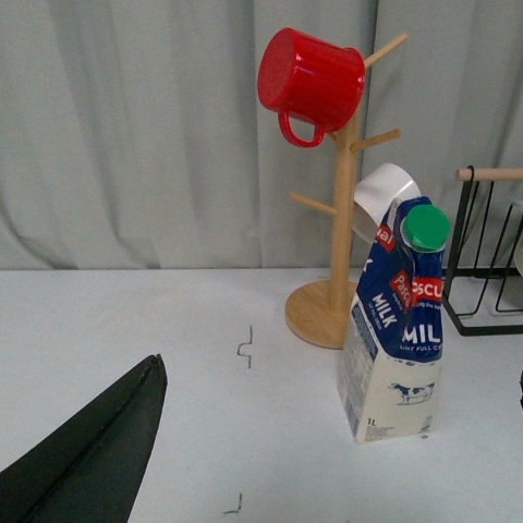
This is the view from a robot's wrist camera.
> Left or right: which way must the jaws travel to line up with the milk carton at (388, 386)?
Aligning the TCP with the milk carton requires a shift to the right.
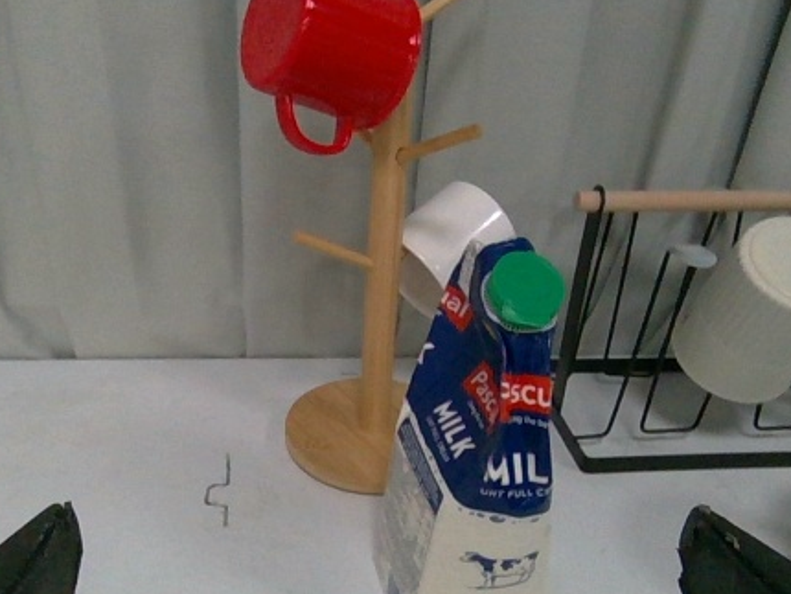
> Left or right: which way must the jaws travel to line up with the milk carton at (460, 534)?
Aligning the TCP with the milk carton requires a shift to the right.
